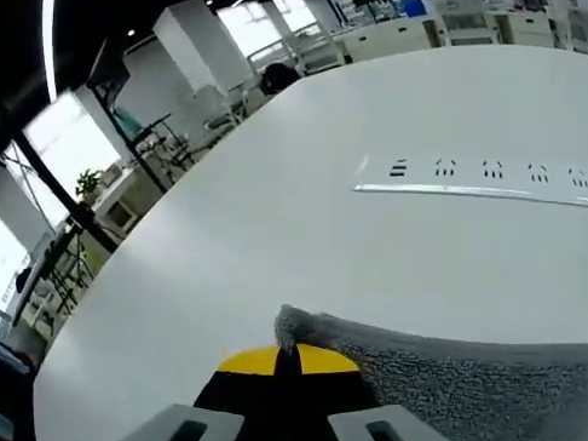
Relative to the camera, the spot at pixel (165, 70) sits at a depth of 379.0 centimetres.
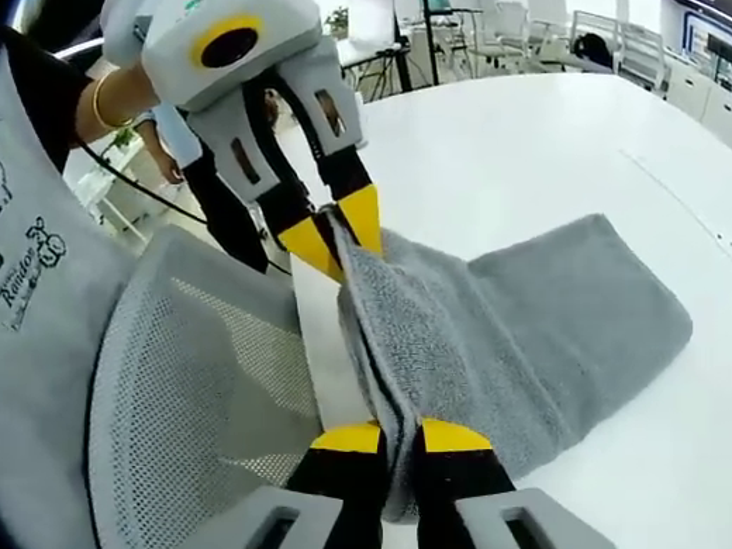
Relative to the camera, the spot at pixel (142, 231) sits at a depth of 244.0 centimetres.
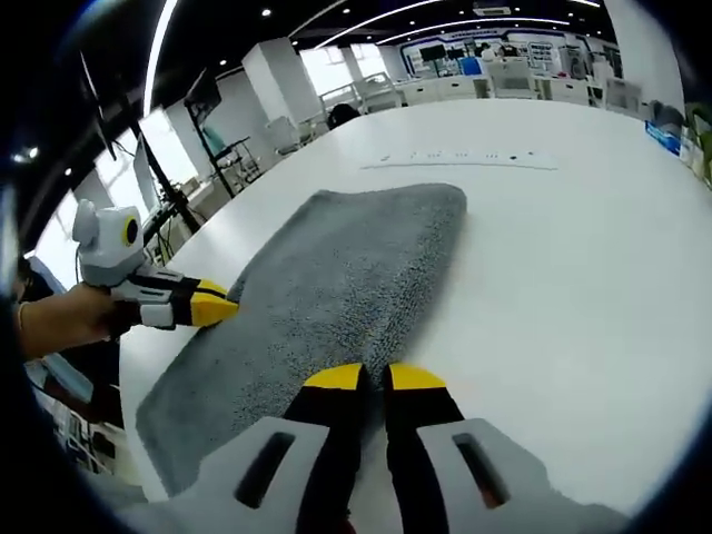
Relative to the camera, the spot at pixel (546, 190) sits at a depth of 18.3 centimetres.
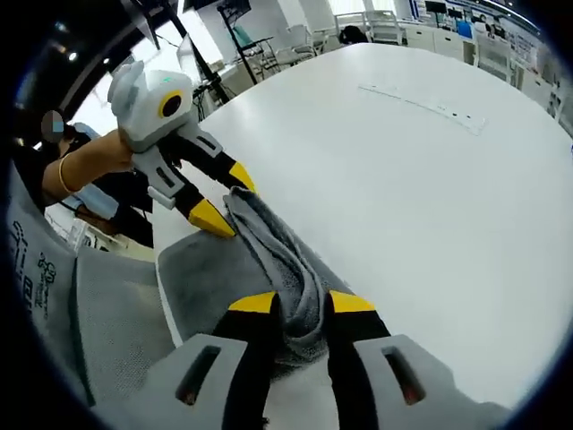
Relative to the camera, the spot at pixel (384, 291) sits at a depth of 14.9 centimetres.
